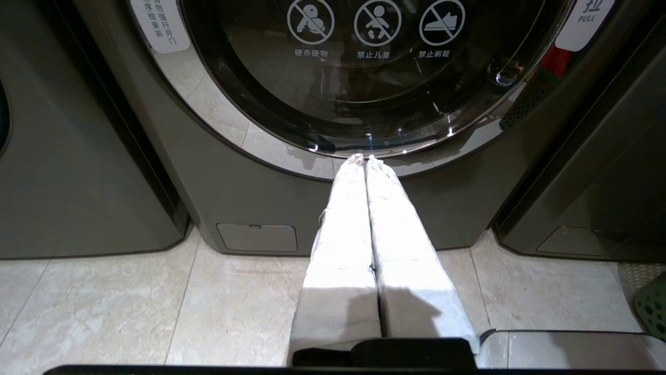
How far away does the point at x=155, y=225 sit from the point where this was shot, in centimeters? 72
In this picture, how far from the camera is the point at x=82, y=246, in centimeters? 74
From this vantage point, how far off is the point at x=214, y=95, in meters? 0.44
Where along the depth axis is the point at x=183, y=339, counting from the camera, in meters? 0.68
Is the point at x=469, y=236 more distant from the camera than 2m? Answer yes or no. No.
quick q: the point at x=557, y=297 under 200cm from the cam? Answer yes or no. Yes.
